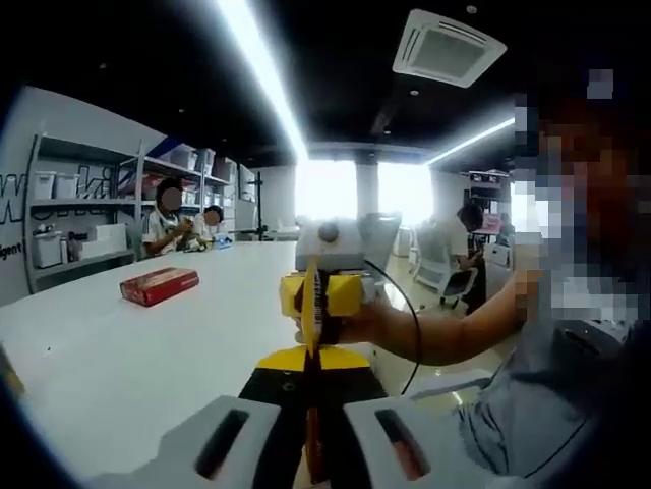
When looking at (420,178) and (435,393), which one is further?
(420,178)

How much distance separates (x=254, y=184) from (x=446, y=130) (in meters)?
3.687

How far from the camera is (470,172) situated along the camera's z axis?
2.136 metres

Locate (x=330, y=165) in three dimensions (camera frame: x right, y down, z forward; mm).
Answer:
(241, -1998, 5052)

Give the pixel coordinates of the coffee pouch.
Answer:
(310,306)

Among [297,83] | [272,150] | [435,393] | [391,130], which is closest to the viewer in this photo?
[435,393]

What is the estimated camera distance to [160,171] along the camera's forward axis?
97.79 inches

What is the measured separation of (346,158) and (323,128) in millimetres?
1291

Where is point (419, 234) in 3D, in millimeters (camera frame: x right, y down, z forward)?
(996, -122, 2005)

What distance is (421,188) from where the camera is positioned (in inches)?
196.21

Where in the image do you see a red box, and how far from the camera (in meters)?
[158, 284], 0.471 meters

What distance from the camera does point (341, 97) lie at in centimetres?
270.6

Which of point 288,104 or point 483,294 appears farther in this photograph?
point 288,104

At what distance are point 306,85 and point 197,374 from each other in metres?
3.237

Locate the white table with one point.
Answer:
(122, 357)

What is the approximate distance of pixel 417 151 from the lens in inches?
172.21

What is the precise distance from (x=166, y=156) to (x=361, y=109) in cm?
338.9

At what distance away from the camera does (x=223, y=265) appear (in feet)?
3.215

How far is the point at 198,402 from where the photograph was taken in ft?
0.587

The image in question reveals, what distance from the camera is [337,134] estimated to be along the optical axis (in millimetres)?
4159
